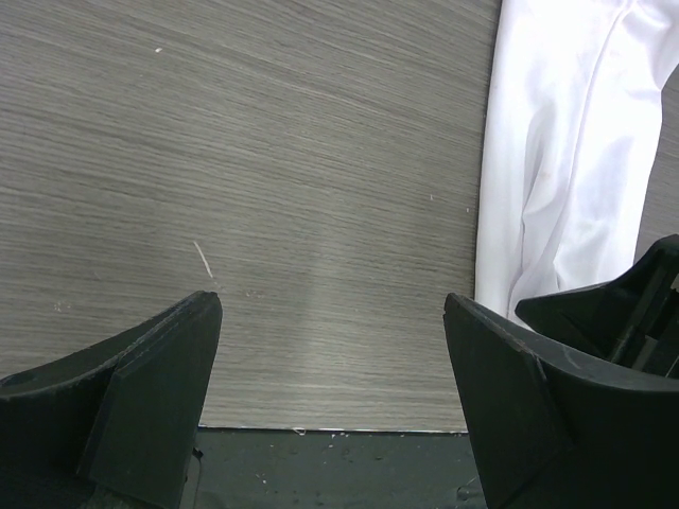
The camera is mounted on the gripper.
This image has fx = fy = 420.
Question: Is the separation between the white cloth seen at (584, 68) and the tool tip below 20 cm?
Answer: No.

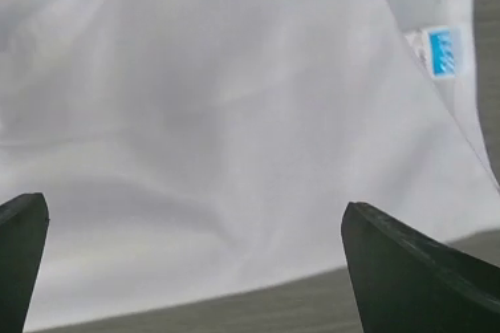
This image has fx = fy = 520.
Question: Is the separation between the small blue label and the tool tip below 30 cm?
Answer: Yes.

